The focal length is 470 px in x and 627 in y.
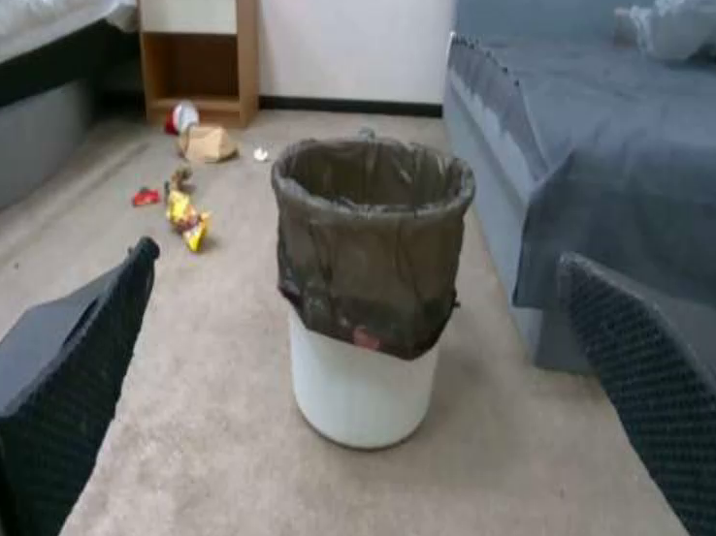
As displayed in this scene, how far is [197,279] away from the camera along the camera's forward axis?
90.7 cm

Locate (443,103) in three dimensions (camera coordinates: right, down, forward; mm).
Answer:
(341, -500, 1944)

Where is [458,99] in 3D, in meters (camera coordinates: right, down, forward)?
(0.309, -0.396, 1.506)

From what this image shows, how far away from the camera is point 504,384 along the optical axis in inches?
28.56

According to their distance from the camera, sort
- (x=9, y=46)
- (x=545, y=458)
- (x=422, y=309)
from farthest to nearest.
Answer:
(x=9, y=46) > (x=545, y=458) > (x=422, y=309)

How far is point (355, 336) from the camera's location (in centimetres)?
52.7

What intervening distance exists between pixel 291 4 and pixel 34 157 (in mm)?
1056

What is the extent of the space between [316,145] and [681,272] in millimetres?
499

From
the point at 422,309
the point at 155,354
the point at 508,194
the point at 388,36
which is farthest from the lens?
the point at 388,36

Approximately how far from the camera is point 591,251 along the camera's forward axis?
2.114 feet

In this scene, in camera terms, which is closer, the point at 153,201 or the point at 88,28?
the point at 153,201

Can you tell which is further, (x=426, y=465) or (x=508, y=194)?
(x=508, y=194)

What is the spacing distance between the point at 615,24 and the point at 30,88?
161.9 centimetres

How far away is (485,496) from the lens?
1.801ft

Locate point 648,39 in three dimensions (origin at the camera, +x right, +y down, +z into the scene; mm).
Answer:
(697, -415, 1189)

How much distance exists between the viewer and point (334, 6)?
1865 mm

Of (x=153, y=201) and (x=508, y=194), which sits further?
(x=153, y=201)

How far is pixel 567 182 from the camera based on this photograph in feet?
2.039

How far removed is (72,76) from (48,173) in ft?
0.809

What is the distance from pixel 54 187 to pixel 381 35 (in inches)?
49.53

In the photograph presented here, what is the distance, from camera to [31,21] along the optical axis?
1.122 metres

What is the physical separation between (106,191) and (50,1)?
0.394m

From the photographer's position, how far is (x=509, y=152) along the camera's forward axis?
847mm
